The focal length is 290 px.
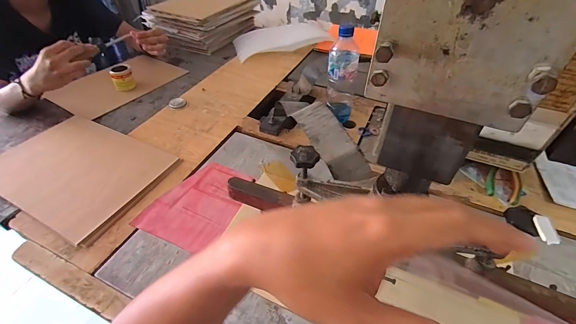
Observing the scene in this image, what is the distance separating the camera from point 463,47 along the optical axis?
19.4 centimetres

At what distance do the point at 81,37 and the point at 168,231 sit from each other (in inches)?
42.65

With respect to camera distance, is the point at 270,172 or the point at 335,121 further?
the point at 270,172

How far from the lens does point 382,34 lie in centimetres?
20.9

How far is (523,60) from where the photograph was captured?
0.184m

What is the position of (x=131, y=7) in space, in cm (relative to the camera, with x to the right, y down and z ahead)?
(-109.8, -108.6, 205.5)

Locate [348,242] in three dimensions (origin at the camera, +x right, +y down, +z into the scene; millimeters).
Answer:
(35, 47, 169)

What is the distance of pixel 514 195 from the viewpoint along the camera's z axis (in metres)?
0.561

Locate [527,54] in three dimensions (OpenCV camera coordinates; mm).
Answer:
(148, -67, 181)

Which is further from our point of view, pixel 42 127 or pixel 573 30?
pixel 42 127

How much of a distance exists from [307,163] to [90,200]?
432 mm

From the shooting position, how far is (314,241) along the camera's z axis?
0.579 feet

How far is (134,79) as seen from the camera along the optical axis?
85.3 cm

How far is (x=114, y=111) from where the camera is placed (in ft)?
2.604

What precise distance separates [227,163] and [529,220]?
19.89 inches

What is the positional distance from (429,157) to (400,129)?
0.039m

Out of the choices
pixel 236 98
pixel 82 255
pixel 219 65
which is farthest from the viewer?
pixel 219 65

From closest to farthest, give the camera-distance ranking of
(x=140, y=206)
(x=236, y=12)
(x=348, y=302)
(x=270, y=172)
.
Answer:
1. (x=348, y=302)
2. (x=140, y=206)
3. (x=270, y=172)
4. (x=236, y=12)

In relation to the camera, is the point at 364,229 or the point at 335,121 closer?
the point at 364,229

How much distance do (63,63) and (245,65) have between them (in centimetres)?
49.3

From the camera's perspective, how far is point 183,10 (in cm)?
145.6

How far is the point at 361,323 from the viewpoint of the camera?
16.1 cm

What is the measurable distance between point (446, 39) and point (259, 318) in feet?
1.293
